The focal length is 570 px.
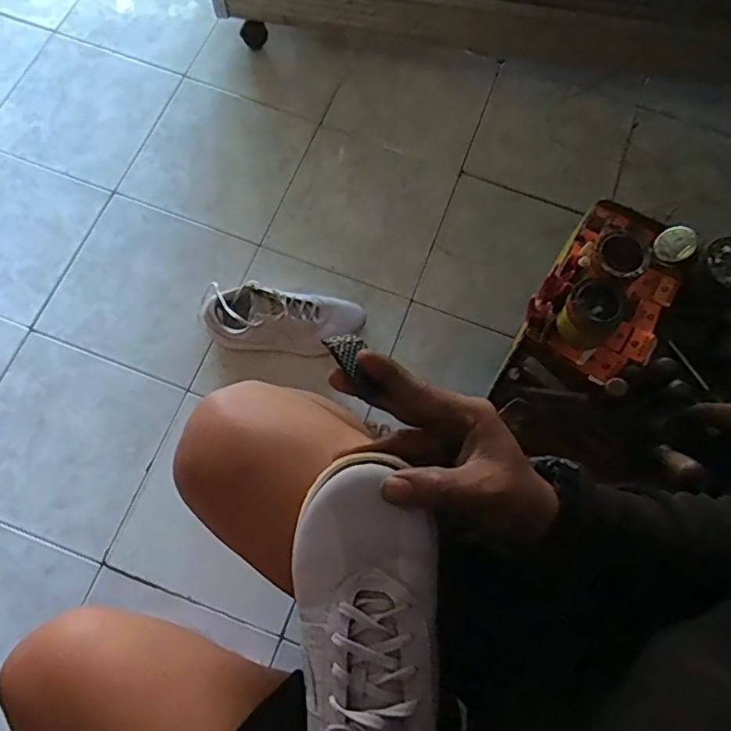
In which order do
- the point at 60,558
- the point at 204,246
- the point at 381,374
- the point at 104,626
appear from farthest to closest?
the point at 204,246, the point at 60,558, the point at 104,626, the point at 381,374

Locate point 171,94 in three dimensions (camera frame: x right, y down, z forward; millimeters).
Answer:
(-394, -552, 1154)

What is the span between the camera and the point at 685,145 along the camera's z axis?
1.223 meters

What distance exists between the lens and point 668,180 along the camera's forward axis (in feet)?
3.918

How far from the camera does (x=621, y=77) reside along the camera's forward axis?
124.4 cm

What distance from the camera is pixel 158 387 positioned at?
96.8 centimetres

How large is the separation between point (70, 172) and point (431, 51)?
779mm

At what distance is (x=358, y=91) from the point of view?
1150 millimetres

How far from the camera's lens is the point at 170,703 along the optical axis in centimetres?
40.4

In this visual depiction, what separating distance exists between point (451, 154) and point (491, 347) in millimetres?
403

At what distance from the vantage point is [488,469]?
34.6 cm

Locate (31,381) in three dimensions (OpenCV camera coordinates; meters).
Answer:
(-0.562, 0.027, 0.954)

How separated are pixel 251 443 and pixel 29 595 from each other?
68.5 cm

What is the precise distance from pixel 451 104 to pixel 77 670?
1.127 m

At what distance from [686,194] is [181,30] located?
3.640 feet

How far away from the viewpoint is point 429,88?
116.2cm

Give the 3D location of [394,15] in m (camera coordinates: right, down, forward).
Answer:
(0.055, -0.673, 1.089)

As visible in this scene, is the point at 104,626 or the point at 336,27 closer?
the point at 104,626

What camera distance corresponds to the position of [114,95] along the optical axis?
45.16 inches

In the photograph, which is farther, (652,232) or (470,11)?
(470,11)

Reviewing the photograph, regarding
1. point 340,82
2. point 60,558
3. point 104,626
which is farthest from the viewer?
point 340,82

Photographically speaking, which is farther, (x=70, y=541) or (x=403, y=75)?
(x=403, y=75)

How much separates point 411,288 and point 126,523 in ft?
2.047
